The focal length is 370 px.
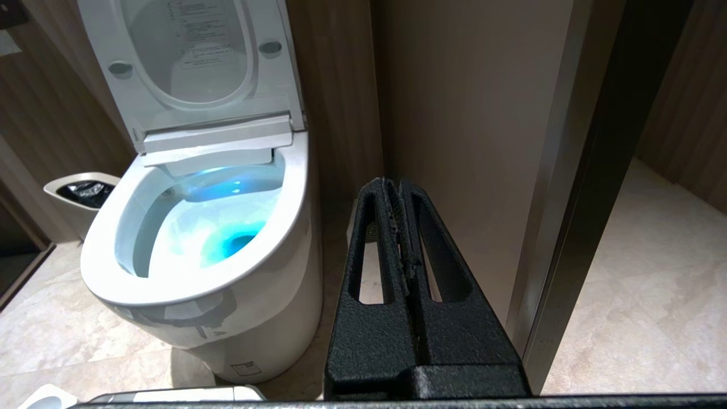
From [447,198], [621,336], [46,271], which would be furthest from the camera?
[46,271]

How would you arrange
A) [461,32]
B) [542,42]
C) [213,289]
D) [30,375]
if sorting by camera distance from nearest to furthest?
[542,42] → [461,32] → [213,289] → [30,375]

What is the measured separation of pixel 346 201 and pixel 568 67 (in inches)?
42.52

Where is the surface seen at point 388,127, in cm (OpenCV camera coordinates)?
(6.8, -22.3, 106.3)

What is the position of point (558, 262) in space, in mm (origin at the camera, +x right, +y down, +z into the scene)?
(139, 41, 263)

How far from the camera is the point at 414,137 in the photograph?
0.745 m

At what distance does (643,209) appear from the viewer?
1.045 metres

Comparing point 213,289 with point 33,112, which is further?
point 33,112

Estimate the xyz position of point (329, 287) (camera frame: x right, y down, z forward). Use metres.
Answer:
(-0.097, 0.221, 0.992)

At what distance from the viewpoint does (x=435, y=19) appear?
461mm

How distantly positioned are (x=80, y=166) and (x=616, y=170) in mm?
1350

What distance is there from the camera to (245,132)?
80.2cm

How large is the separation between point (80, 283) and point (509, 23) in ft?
4.352

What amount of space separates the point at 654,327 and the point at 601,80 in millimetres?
840

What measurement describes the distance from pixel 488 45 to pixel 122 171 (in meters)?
1.187

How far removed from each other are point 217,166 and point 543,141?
2.356ft

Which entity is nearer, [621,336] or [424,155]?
[424,155]

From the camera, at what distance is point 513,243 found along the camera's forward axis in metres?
0.312

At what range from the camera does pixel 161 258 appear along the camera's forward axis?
2.373ft

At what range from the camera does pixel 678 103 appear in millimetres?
1083

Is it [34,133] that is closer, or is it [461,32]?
[461,32]

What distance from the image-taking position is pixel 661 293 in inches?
33.04

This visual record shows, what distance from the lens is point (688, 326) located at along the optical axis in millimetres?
771
